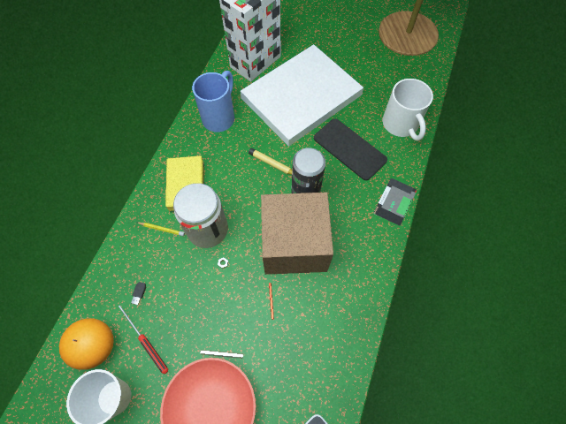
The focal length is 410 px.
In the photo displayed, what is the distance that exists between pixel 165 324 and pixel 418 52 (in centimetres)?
77.4

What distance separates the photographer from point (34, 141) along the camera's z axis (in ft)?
5.807

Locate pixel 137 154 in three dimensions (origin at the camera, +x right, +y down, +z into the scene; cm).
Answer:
(-62.4, -24.9, 174.4)

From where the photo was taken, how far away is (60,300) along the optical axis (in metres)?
1.487

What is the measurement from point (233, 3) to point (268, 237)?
0.436 metres

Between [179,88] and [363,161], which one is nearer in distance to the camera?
[363,161]

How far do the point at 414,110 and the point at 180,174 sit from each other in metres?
0.449

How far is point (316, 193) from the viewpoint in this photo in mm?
664

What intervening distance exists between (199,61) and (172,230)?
1.453 metres

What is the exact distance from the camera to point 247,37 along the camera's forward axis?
30.54 inches

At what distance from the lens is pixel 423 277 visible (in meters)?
1.522

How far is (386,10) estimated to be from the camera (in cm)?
97.5

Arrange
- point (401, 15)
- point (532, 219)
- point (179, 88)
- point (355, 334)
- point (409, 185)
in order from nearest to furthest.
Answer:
1. point (355, 334)
2. point (409, 185)
3. point (401, 15)
4. point (532, 219)
5. point (179, 88)

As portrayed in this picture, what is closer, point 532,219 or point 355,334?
point 355,334

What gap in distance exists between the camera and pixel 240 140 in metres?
0.824

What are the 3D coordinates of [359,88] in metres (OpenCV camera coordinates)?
(0.159, -0.257, 0.846)

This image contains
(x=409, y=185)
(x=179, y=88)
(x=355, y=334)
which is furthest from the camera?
(x=179, y=88)

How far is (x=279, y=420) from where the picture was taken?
0.617 meters

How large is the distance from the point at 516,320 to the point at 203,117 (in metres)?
1.322

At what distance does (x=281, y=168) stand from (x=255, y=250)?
170mm

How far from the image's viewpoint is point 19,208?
5.381 feet

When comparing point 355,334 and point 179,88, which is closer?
point 355,334

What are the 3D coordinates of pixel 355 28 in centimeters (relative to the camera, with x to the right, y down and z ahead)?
(17.1, -42.9, 95.0)
